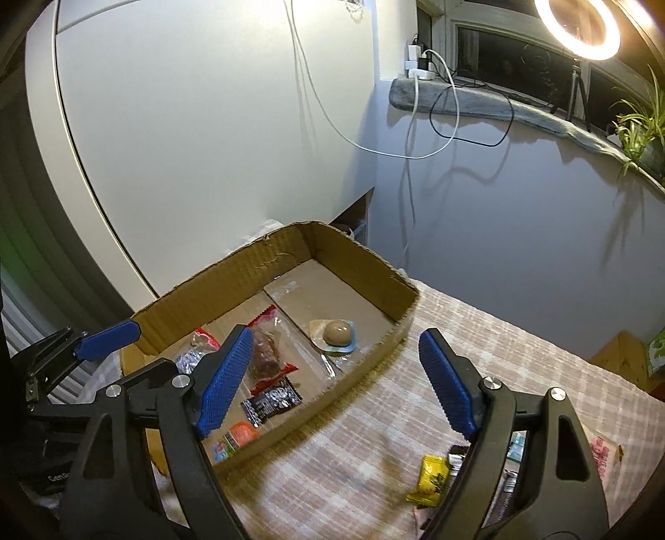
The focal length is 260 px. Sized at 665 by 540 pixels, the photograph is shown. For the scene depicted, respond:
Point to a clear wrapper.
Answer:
(266,357)

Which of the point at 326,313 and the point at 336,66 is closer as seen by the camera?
the point at 326,313

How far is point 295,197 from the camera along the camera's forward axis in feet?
1.56

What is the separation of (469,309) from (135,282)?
16.22 inches

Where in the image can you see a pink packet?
(605,457)

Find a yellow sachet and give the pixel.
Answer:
[432,478]

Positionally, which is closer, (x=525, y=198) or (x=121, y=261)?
(x=121, y=261)

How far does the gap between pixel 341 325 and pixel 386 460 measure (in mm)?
132

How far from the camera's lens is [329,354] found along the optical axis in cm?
22.8

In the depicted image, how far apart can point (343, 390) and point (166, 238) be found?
0.28 meters

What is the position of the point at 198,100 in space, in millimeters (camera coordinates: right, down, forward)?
(-169, -203, 239)

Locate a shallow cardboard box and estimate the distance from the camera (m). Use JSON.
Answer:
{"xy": [366, 258], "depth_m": 0.250}

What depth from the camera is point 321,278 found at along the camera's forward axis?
0.30 metres

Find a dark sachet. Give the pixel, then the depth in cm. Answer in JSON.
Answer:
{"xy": [272, 401], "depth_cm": 19.1}

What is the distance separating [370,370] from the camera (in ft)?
0.72

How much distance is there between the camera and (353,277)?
0.28 meters

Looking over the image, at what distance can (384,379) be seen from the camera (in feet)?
0.70

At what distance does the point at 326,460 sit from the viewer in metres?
0.16

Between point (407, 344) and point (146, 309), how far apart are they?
0.27 meters

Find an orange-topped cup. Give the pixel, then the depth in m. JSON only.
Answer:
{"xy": [239, 436], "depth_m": 0.156}

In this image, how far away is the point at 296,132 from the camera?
0.41 meters

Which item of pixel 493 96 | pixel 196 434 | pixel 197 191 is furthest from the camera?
pixel 493 96

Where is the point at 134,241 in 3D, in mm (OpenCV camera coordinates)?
(-246, -26, 245)
